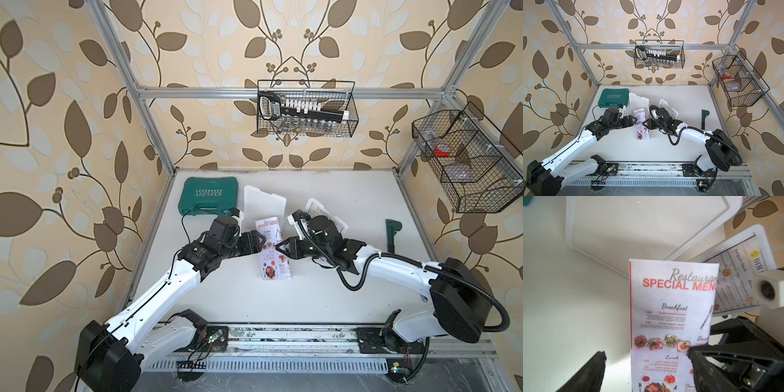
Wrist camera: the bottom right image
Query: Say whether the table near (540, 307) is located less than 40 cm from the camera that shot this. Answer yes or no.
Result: yes
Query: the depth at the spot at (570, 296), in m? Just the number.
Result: 0.198
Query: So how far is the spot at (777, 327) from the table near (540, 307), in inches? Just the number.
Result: 13.6
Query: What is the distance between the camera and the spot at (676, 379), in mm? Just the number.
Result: 159
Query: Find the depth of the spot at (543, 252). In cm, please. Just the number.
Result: 18.3
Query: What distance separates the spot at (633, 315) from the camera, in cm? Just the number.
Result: 13.1
